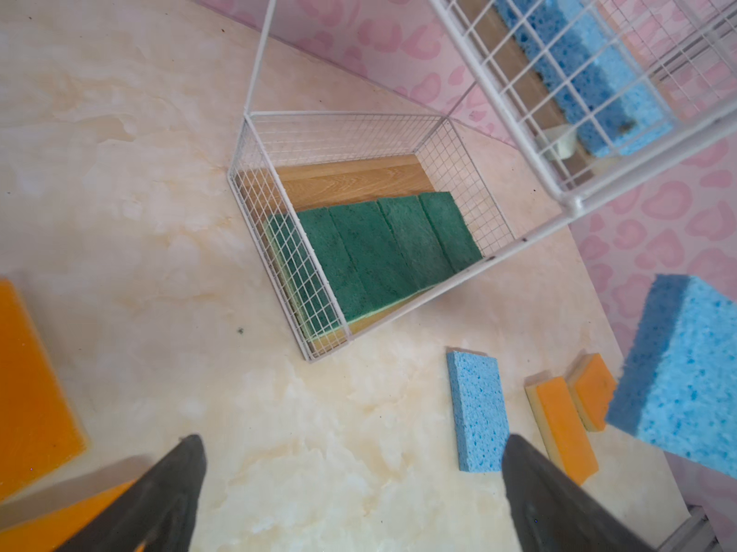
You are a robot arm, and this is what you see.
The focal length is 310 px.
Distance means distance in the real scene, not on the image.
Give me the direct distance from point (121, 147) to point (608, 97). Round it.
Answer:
14 inches
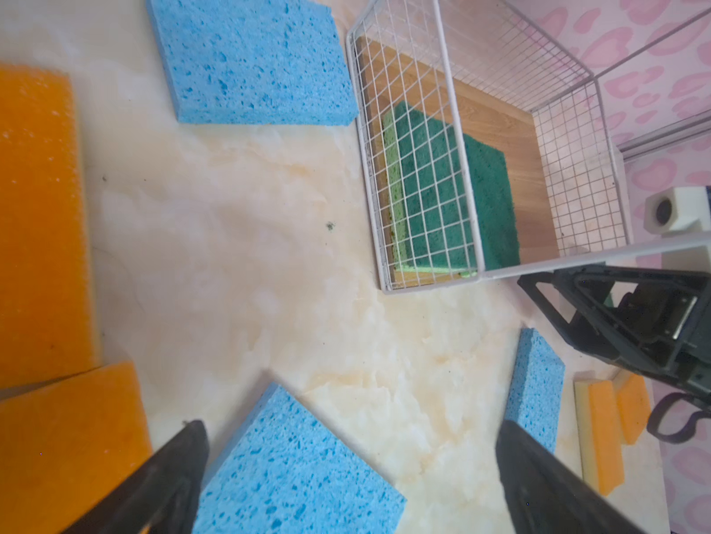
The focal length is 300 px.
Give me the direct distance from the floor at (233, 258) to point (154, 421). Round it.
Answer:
3 inches
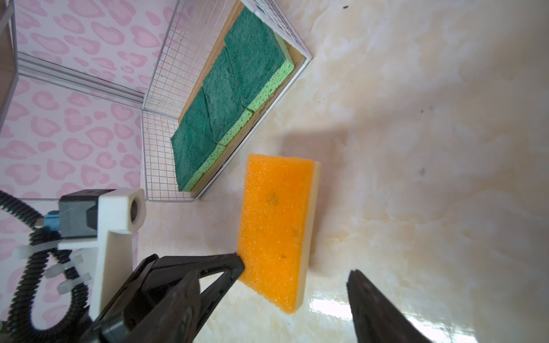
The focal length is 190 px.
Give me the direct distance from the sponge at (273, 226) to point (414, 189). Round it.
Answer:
4 inches
